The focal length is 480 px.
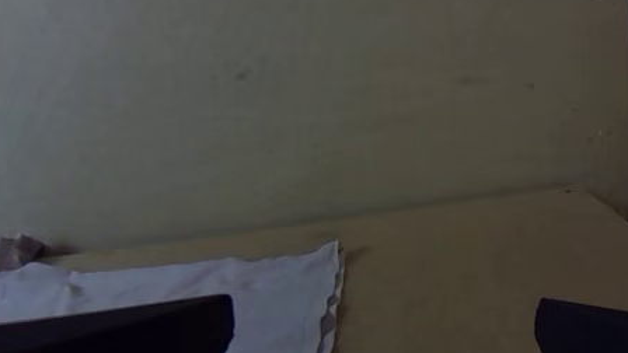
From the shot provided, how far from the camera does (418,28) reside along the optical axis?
520mm

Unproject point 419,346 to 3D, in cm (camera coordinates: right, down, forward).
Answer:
(6.9, 11.6, 30.6)

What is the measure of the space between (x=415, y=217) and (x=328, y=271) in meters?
0.139

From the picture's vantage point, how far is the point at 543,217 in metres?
0.457

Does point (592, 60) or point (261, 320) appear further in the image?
point (592, 60)

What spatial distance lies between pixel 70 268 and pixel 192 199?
7.44 inches

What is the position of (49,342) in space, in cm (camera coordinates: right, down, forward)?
(-3.6, 2.2, 5.5)

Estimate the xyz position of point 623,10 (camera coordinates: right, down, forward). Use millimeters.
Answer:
(373, -212, 481)

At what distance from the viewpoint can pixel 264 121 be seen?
1.857 feet

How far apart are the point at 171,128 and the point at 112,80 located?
10.4 centimetres

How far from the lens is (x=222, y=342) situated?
0.326 feet

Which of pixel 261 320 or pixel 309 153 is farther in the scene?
pixel 309 153

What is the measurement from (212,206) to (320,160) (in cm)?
15.0

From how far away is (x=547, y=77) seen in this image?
51.6cm

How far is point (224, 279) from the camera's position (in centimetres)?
45.8

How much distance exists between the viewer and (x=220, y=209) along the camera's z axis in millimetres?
599

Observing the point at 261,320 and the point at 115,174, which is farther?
the point at 115,174

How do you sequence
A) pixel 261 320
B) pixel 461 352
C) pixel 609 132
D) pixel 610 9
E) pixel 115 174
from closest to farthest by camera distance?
pixel 461 352 → pixel 261 320 → pixel 610 9 → pixel 609 132 → pixel 115 174

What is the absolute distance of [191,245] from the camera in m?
0.563

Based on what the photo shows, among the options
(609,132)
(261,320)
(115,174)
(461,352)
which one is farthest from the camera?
(115,174)

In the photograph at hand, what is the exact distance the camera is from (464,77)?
20.78 inches

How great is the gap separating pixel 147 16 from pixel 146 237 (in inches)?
11.24

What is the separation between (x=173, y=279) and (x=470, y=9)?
17.28 inches
